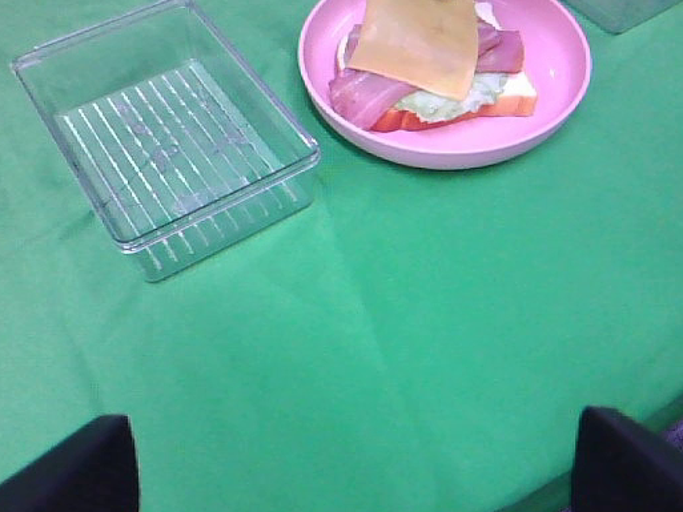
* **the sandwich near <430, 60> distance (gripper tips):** 393 millimeters
